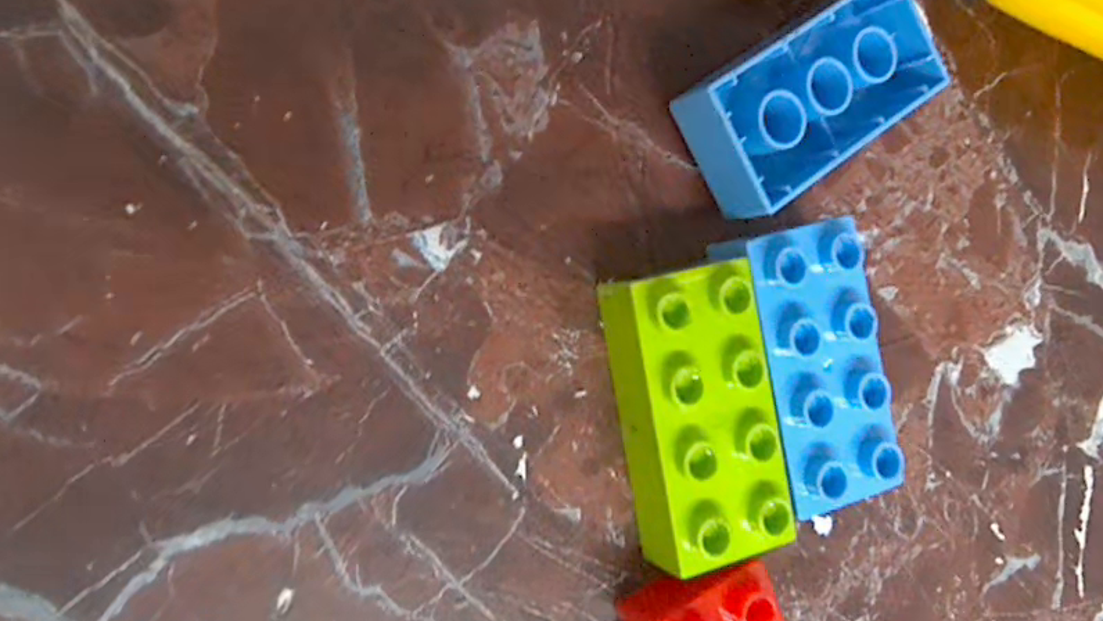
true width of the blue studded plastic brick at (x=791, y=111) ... 3.3 cm
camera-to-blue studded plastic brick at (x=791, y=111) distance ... 22.4 cm
